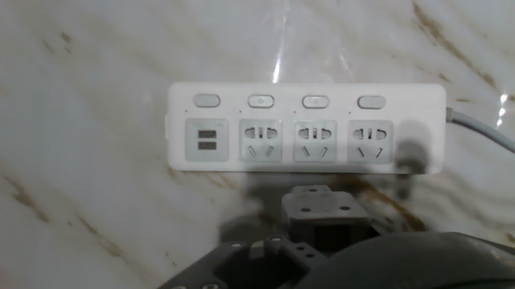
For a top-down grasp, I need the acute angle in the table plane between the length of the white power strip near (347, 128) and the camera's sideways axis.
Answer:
1 degree
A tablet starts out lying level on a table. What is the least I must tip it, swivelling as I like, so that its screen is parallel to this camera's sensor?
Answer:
4 degrees
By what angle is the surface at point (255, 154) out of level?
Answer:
2 degrees
